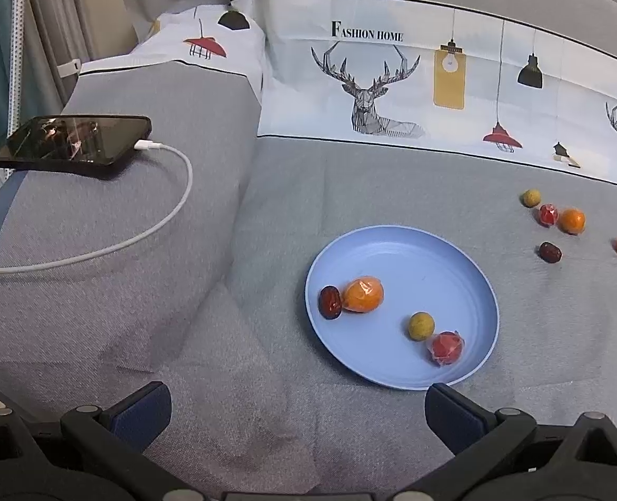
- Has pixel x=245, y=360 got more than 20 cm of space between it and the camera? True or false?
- True.
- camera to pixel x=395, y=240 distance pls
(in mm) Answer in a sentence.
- The range from the camera to pixel x=395, y=240 is 436 mm.
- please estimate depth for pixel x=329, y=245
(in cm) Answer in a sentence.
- The range from the camera to pixel x=329, y=245 is 41.0 cm.
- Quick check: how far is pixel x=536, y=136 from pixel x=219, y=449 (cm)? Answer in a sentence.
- As the crow flies, pixel x=536, y=136 to pixel x=219, y=449 is 73.2 cm.
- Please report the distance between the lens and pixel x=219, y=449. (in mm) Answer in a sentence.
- Along the camera's viewing axis, pixel x=219, y=449 is 232 mm out.
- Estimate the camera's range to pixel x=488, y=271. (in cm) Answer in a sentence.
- The estimated depth of pixel x=488, y=271 from the camera is 43.0 cm.
